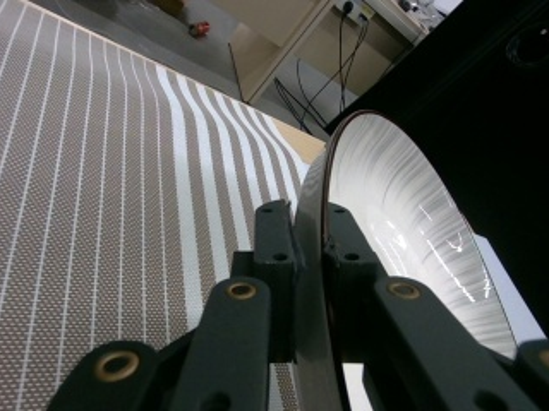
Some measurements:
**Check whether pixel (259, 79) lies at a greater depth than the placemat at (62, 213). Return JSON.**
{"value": true}

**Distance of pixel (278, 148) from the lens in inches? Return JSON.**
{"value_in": 15.2}

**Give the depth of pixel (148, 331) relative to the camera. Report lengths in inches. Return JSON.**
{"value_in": 7.5}

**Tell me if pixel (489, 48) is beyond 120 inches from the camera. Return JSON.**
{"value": false}

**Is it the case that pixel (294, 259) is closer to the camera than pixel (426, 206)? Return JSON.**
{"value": true}

